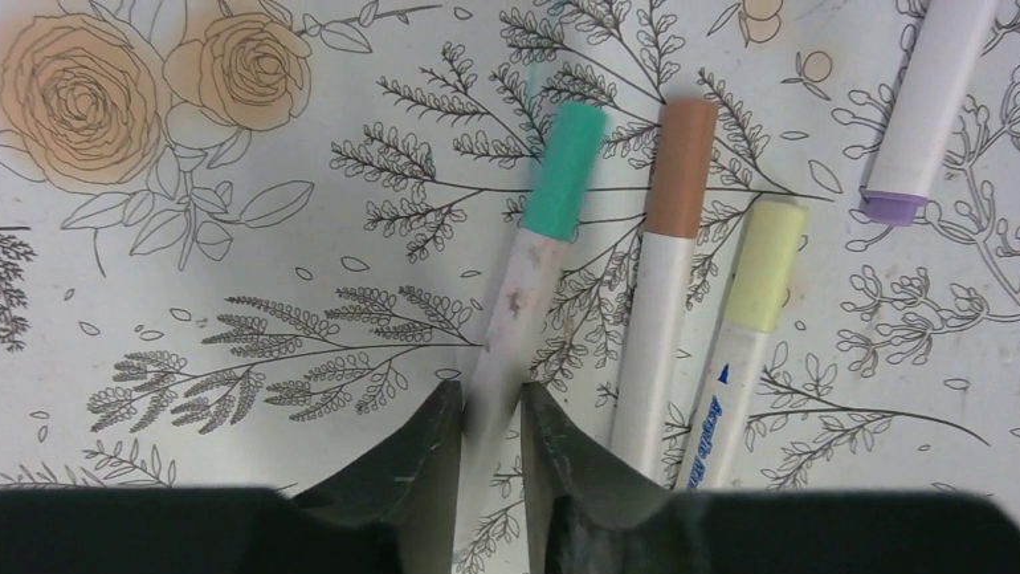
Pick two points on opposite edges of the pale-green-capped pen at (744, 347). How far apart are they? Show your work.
True size: about 1.2 cm
Edge pixels: (715, 340), (766, 353)
Apparent size = sqrt((766 - 715)^2 + (353 - 340)^2) = 53 px
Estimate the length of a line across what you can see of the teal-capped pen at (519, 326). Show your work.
True size: about 1.3 cm
Edge pixels: (492, 317), (540, 333)
Apparent size = sqrt((540 - 492)^2 + (333 - 317)^2) = 51 px
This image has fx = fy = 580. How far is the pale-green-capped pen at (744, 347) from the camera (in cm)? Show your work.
Distance = focal length * true size / apparent size = 580 * 1.2 / 53 = 13.1 cm
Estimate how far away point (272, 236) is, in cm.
14.2
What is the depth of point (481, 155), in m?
0.14
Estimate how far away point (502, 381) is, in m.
0.15
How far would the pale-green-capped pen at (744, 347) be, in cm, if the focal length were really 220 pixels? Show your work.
Distance = focal length * true size / apparent size = 220 * 1.2 / 53 = 5.0 cm
